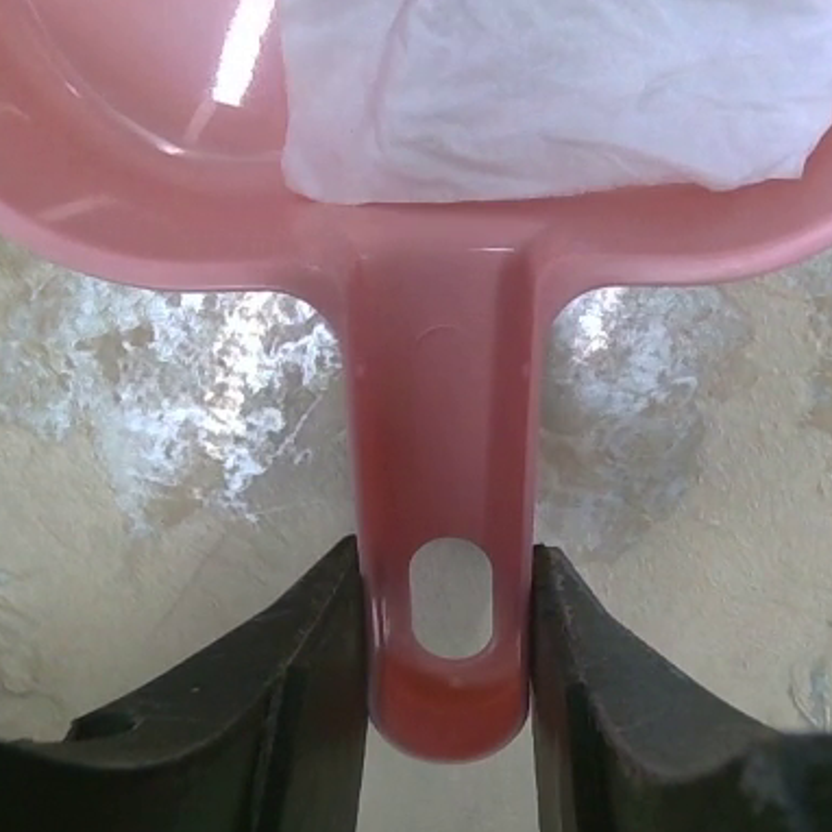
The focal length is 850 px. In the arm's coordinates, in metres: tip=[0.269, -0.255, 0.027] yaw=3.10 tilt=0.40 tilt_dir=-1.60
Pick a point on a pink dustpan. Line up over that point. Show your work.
Pink dustpan: at (66, 53)
Where the gripper would land: (456, 512)
Offset right in the picture ~ -0.054 m
Offset up in the picture ~ 0.081 m
Picture right, in the arm's axes = (cos(yaw), sin(yaw)) = (cos(3.10), sin(3.10)) = (-0.999, 0.042)
Picture up, in the arm's axes = (-sin(yaw), cos(yaw)) = (-0.042, -0.999)
Move = offset right * picture right + offset up * picture up = -0.054 * (-0.999, 0.042) + 0.081 * (-0.042, -0.999) = (0.051, -0.083) m
New position = tip + move = (0.269, -0.255) + (0.051, -0.083) = (0.320, -0.338) m
Distance to move = sqrt(0.051**2 + (-0.083)**2) = 0.097 m
Already lined up (within 0.02 m)? 0.097 >= 0.02, so no
